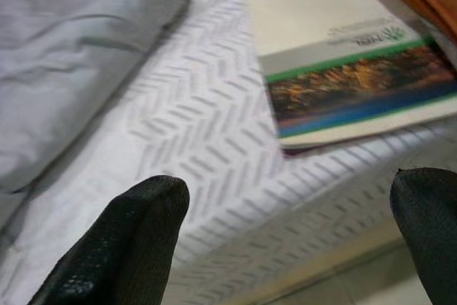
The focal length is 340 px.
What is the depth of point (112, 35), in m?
0.39
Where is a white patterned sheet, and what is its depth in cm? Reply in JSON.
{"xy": [192, 119], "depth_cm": 37.1}
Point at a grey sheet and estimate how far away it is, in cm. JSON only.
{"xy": [81, 21], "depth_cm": 38.1}
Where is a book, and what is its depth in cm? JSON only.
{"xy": [353, 67], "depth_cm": 37.0}
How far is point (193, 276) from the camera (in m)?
0.36
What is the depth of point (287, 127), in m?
0.35
